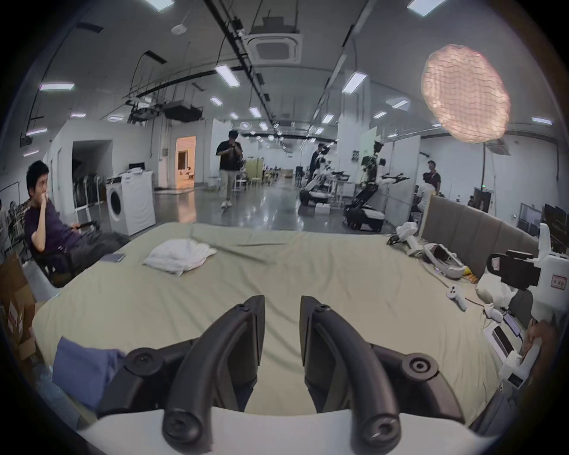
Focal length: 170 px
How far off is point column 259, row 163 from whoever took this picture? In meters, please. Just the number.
6.216
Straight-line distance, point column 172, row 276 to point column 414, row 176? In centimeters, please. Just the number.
317.5
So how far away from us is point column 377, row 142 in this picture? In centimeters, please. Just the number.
225.8
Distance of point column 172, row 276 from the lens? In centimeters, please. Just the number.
48.4
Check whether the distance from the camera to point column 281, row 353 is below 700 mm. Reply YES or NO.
YES
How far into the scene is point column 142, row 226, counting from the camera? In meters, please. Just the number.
1.836
